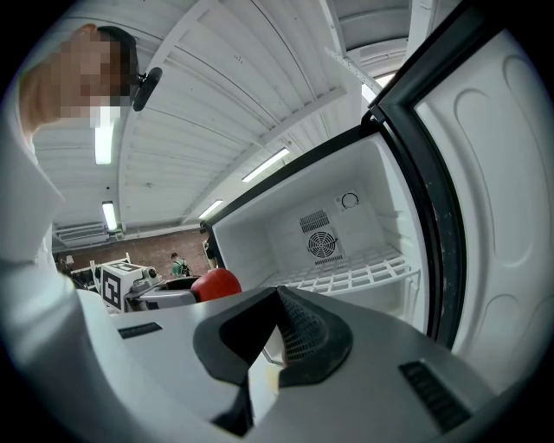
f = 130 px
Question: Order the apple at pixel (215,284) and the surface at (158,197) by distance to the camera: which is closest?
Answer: Closer: the apple at pixel (215,284)

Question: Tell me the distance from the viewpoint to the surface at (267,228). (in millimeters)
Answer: The camera is 458 mm from the surface at (267,228).

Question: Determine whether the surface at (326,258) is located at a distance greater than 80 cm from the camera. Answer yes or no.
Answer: no

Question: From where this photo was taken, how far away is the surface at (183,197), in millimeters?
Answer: About 2890 mm from the camera.

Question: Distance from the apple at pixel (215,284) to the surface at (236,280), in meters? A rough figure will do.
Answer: That's roughly 0.03 m.

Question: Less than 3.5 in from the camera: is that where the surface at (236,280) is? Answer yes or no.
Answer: no

